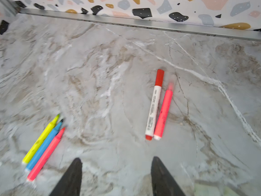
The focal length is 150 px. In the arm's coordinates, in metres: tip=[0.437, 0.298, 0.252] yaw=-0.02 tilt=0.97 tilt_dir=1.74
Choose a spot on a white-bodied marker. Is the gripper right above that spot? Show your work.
White-bodied marker: at (153, 108)
Going straight down, the gripper lands at: (145, 163)
Error right in the image ≈ 0.026 m
Error up in the image ≈ 0.095 m
Image right, in the arm's axes = (cos(yaw), sin(yaw)) = (cos(-0.02), sin(-0.02)) = (1.000, -0.020)
Image up, in the arm's axes = (-sin(yaw), cos(yaw)) = (0.020, 1.000)
Move = error right · image right + error up · image up = 0.026 · (1.000, -0.020) + 0.095 · (0.020, 1.000) = (0.028, 0.094) m
New position = tip + move = (0.437, 0.298) + (0.028, 0.094) = (0.465, 0.392) m
Length of the move = √(0.028² + 0.094²) = 0.098 m
Lined up (within 0.02 m)? 0.098 ≥ 0.02, so no
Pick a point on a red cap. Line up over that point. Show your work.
Red cap: at (160, 76)
Going straight down, the gripper lands at: (145, 163)
Error right in the image ≈ 0.048 m
Error up in the image ≈ 0.160 m
Image right, in the arm's axes = (cos(yaw), sin(yaw)) = (cos(-0.02), sin(-0.02)) = (1.000, -0.020)
Image up, in the arm's axes = (-sin(yaw), cos(yaw)) = (0.020, 1.000)
Move = error right · image right + error up · image up = 0.048 · (1.000, -0.020) + 0.160 · (0.020, 1.000) = (0.051, 0.159) m
New position = tip + move = (0.437, 0.298) + (0.051, 0.159) = (0.488, 0.457) m
Length of the move = √(0.051² + 0.159²) = 0.167 m
Lined up already (within 0.02 m)? 0.167 ≥ 0.02, so no
